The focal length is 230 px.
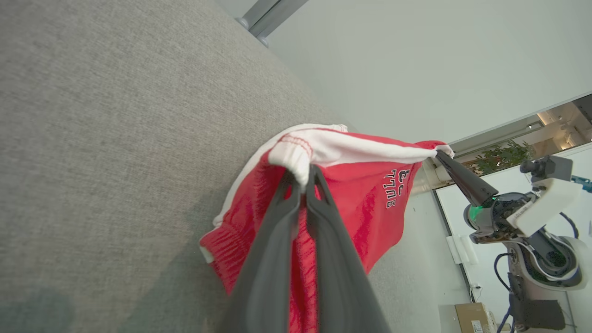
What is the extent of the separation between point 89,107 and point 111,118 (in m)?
0.010

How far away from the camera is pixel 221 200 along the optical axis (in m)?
0.153

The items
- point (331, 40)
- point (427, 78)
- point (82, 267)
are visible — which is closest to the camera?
point (82, 267)

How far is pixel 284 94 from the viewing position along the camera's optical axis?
28.1 centimetres

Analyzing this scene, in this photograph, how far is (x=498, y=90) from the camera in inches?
31.64

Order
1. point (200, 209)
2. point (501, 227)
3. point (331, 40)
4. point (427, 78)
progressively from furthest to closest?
1. point (427, 78)
2. point (331, 40)
3. point (501, 227)
4. point (200, 209)

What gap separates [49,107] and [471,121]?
1238 mm

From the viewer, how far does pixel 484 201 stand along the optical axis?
252 mm

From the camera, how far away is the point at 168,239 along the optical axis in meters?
0.120

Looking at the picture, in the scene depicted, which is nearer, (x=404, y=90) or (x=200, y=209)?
(x=200, y=209)

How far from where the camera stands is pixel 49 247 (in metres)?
0.085

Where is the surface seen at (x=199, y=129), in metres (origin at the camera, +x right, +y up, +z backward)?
(-0.068, 0.021, -0.160)

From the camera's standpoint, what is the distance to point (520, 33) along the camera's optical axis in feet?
1.994

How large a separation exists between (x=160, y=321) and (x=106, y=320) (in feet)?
0.076

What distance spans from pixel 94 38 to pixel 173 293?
15.1 centimetres

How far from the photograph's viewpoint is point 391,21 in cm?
57.1

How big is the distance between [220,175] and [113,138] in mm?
65

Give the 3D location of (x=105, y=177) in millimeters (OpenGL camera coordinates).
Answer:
(-93, -9, -108)

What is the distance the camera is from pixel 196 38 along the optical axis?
19.6 centimetres

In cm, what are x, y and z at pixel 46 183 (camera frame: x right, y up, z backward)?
(-10.6, -1.1, -9.1)

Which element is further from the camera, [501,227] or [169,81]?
[501,227]

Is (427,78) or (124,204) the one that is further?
(427,78)

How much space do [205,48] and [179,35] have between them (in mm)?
24
